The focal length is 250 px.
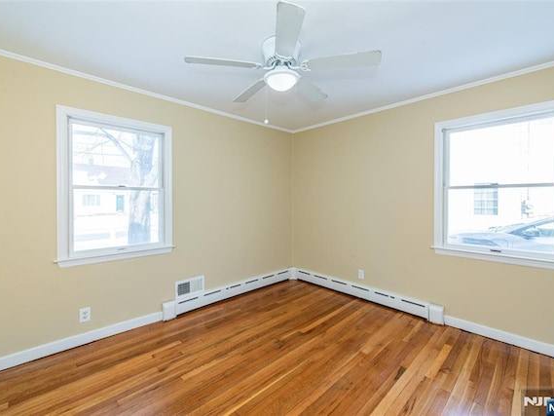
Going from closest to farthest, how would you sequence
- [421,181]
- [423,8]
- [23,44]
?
[423,8], [23,44], [421,181]

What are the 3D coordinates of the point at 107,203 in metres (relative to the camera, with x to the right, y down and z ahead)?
(-1.80, -0.05, 2.66)

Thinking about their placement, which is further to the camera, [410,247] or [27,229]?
[410,247]

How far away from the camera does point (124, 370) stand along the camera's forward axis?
2101 mm

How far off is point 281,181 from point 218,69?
7.59ft

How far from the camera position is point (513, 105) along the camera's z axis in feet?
8.22

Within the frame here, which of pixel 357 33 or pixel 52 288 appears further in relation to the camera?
pixel 52 288

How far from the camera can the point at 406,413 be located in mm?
1728

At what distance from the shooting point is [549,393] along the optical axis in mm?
1899

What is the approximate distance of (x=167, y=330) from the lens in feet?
9.02

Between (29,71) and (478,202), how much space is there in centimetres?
451

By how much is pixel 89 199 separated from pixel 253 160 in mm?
2209

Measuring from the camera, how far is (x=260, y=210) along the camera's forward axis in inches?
162

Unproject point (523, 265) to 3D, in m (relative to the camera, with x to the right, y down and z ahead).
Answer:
(2.36, 0.55, 2.48)

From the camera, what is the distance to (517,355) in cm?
237

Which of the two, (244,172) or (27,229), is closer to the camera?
(27,229)

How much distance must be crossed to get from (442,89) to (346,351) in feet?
9.66

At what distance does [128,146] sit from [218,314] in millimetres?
2240

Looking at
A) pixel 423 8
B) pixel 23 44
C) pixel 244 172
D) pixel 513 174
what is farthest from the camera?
pixel 244 172

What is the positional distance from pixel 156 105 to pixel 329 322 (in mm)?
3236

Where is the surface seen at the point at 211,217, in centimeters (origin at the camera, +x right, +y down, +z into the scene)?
(-91, 13, 349)

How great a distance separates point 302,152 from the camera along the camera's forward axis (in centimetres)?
444

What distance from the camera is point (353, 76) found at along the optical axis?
2517 millimetres
